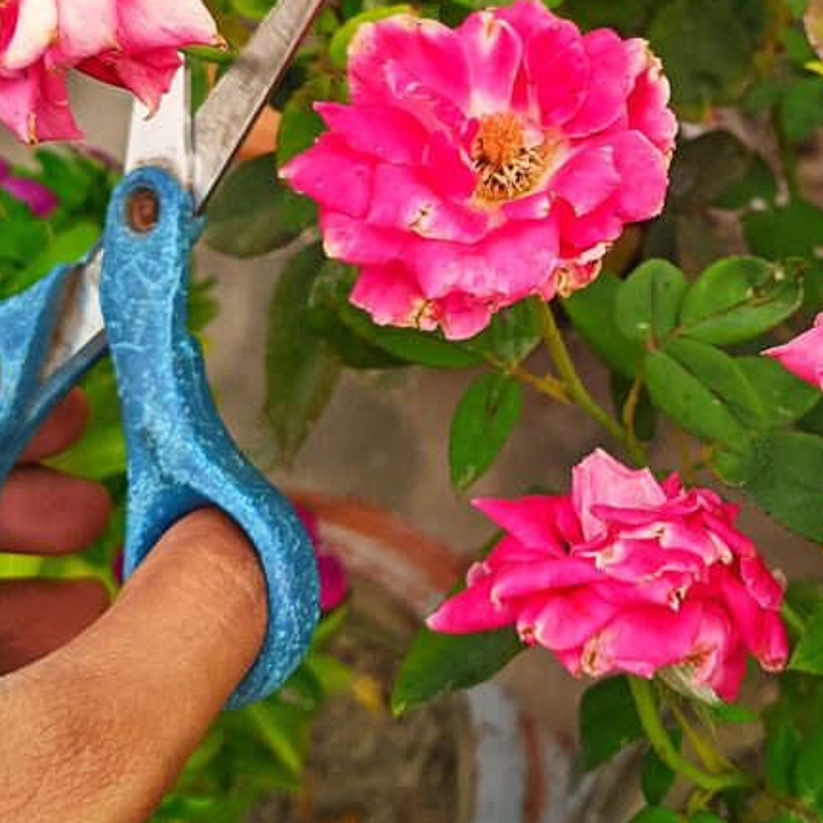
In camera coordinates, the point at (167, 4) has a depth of 41.8 cm.
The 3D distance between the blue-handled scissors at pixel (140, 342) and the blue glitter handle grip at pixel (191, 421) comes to 2.2 cm.
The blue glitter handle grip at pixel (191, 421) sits 47.9 cm from the camera.
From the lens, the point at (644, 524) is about 43.5 cm away.
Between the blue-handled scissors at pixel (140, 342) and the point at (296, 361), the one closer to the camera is the blue-handled scissors at pixel (140, 342).
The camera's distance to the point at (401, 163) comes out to 43.9 cm.
